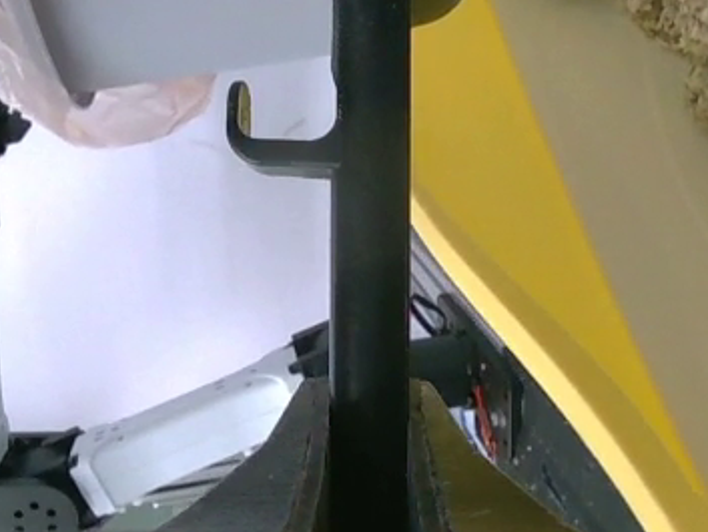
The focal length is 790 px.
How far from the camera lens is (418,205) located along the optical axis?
21.5cm

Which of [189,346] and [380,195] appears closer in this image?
[380,195]

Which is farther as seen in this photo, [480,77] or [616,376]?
[480,77]

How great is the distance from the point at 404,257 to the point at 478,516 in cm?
5.5

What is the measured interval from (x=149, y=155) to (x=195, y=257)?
12.5 centimetres

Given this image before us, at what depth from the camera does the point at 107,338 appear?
0.916m

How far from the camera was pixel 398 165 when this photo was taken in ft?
0.423

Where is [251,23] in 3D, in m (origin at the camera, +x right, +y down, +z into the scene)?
(-0.045, -0.107, 0.354)

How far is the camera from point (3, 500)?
1.930 feet

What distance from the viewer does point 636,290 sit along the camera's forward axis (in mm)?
228

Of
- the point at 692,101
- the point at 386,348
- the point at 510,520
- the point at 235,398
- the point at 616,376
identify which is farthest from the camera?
the point at 235,398

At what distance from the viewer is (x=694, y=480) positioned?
0.602 ft

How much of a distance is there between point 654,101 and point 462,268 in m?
0.117

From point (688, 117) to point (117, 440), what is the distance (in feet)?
1.613

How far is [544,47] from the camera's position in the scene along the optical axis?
28.8 centimetres

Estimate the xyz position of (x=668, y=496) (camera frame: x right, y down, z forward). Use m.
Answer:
(0.067, 0.049, 0.161)

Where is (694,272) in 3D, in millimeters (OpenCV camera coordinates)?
(102, 2, 231)

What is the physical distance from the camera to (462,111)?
0.256 m

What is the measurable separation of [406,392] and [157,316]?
32.53 inches

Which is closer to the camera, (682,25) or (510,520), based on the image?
(510,520)

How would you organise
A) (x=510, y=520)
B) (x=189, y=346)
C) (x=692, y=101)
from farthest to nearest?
1. (x=189, y=346)
2. (x=692, y=101)
3. (x=510, y=520)

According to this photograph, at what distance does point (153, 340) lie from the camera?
0.926 meters

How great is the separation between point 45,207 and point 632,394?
29.55 inches
